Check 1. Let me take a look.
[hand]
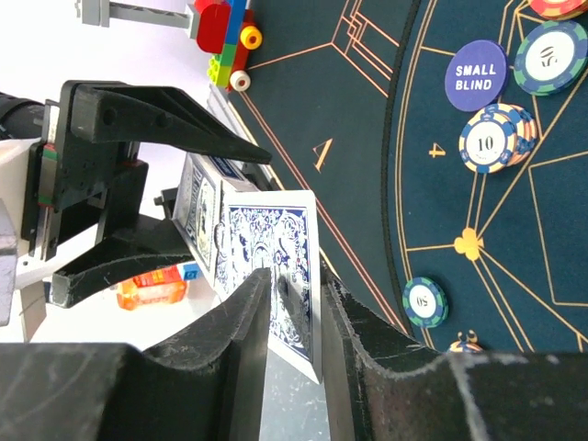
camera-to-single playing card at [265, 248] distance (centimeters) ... 16.1
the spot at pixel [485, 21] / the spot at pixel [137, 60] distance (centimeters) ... 52.1
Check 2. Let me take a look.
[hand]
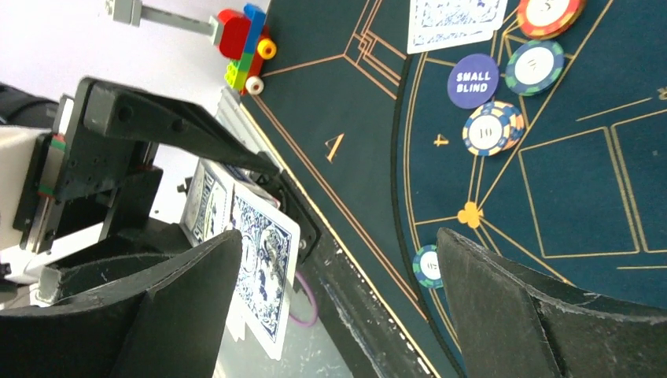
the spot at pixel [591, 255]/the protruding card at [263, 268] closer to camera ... protruding card at [263, 268]
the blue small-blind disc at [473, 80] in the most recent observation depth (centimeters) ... 30.1
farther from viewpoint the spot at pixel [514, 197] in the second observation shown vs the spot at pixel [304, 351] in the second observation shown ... spot at pixel [304, 351] in the second observation shown
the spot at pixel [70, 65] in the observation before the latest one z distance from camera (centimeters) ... 58.1
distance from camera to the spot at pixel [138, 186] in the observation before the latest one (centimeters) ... 26.7
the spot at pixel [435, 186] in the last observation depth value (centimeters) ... 34.1
